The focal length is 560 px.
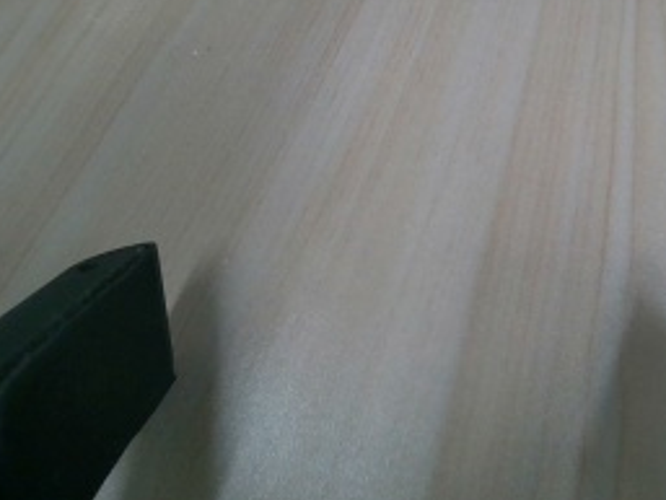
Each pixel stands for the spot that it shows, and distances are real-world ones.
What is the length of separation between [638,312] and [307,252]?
0.061 metres

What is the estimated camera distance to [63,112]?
0.124 metres

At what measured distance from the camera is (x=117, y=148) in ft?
0.390

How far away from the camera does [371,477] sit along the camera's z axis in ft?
0.291

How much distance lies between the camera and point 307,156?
0.115m

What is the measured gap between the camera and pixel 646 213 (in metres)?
0.104

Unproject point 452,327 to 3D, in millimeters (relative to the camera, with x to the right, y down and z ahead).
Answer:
(21, 14, 98)

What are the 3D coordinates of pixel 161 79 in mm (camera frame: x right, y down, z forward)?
(-38, -38, 126)

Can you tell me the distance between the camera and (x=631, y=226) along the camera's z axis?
0.103 metres

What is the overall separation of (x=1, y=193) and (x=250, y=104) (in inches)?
2.05

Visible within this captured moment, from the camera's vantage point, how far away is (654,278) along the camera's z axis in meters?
0.099

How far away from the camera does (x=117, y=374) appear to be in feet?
0.245

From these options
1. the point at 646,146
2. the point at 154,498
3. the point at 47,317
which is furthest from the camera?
the point at 646,146

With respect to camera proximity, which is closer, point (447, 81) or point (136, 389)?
point (136, 389)

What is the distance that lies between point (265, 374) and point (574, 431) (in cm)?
5.2

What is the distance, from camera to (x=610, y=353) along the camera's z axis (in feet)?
0.307

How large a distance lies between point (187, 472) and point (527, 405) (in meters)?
0.055

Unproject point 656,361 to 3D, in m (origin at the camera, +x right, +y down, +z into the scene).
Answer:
(0.056, 0.019, 0.092)

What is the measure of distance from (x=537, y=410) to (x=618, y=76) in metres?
0.077

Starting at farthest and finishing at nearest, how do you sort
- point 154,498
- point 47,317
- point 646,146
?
1. point 646,146
2. point 154,498
3. point 47,317

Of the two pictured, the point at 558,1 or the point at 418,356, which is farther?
the point at 558,1

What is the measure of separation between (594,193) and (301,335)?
6.3cm

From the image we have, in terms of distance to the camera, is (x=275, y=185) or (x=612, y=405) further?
(x=275, y=185)
